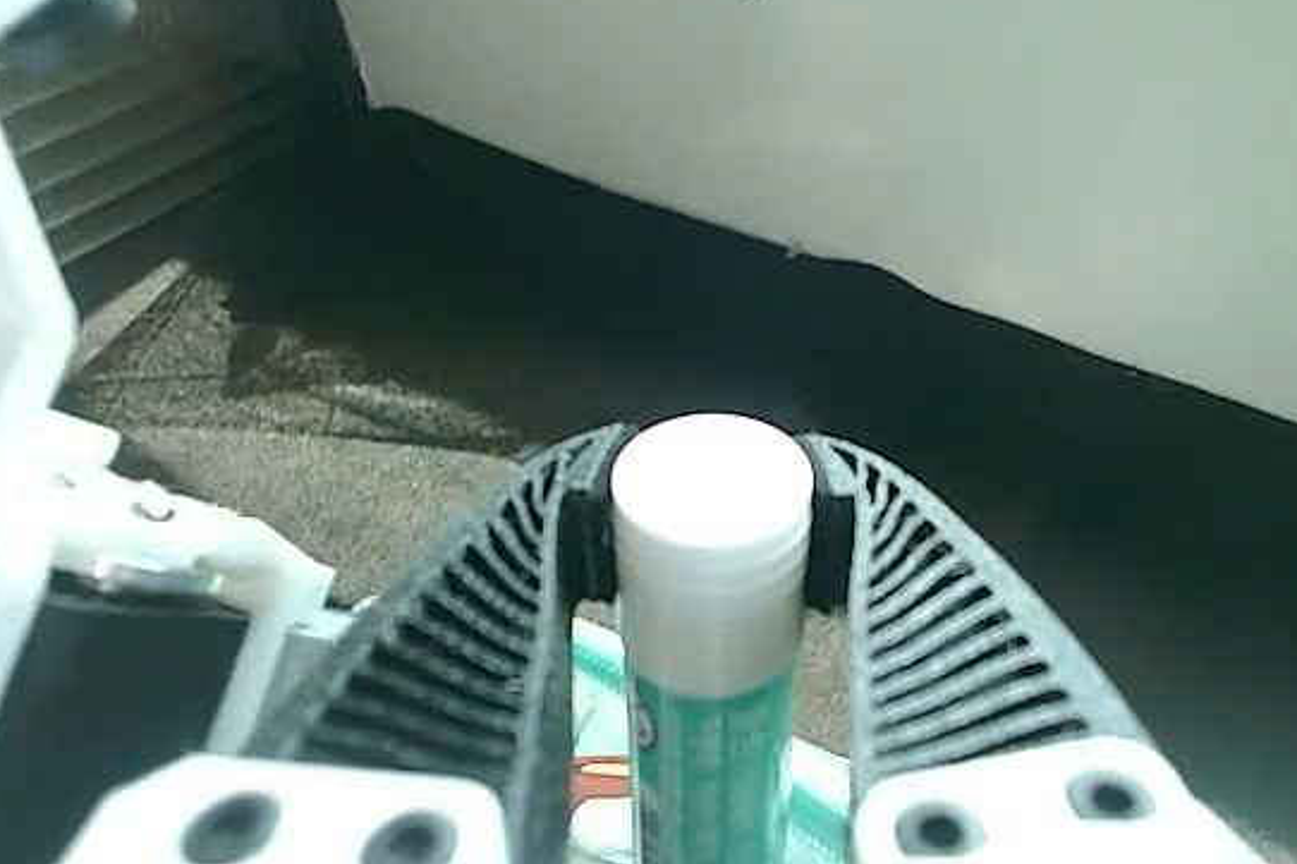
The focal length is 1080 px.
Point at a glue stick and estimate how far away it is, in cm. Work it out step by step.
Position in the image: (709, 489)
Opposite edges: (625, 640), (798, 640)
Size in the image = 798 - 625 = 173 px
Actual size ≈ 2.0 cm
Depth = focal length × actual size / size in the image = 1080 × 2.0 / 173 = 12.5 cm
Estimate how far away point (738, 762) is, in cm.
12.8
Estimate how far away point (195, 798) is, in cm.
7.2
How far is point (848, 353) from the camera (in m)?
0.496
